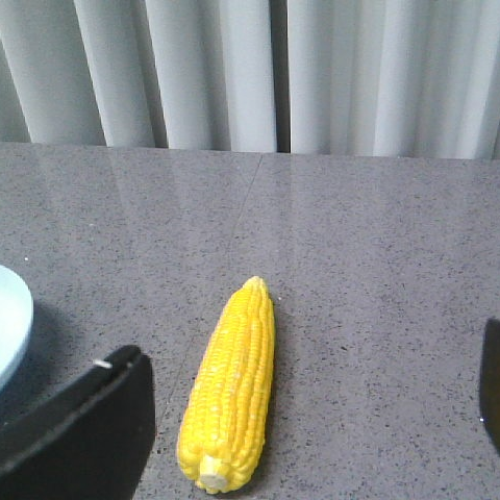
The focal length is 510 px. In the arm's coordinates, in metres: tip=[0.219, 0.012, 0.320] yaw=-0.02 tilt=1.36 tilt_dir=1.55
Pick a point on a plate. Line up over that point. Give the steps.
Plate: at (6, 302)
Going straight down, the gripper lands: below the image
Offset right in the image ≈ -0.262 m
Offset up in the image ≈ 0.251 m
Image right, in the arm's axes = (cos(yaw), sin(yaw)) = (cos(-0.02), sin(-0.02)) = (1.000, -0.020)
Image up, in the arm's axes = (-sin(yaw), cos(yaw)) = (0.020, 1.000)
Move = offset right * image right + offset up * image up = -0.262 * (1.000, -0.020) + 0.251 * (0.020, 1.000) = (-0.257, 0.256) m
New position = tip + move = (0.219, 0.012) + (-0.257, 0.256) = (-0.038, 0.268) m
Length of the move = sqrt((-0.257)^2 + 0.256^2) = 0.363 m
Lined up to begin with (within 0.02 m)? 0.363 >= 0.02, so no
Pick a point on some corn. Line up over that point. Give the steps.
Corn: at (222, 432)
Going straight down, the gripper lands: below the image
Offset right in the image ≈ -0.060 m
Offset up in the image ≈ 0.106 m
Image right, in the arm's axes = (cos(yaw), sin(yaw)) = (cos(-0.02), sin(-0.02)) = (1.000, -0.020)
Image up, in the arm's axes = (-sin(yaw), cos(yaw)) = (0.020, 1.000)
Move = offset right * image right + offset up * image up = -0.060 * (1.000, -0.020) + 0.106 * (0.020, 1.000) = (-0.058, 0.107) m
New position = tip + move = (0.219, 0.012) + (-0.058, 0.107) = (0.161, 0.119) m
Length of the move = sqrt((-0.058)^2 + 0.107^2) = 0.122 m
Lined up to begin with (within 0.02 m)? 0.122 >= 0.02, so no
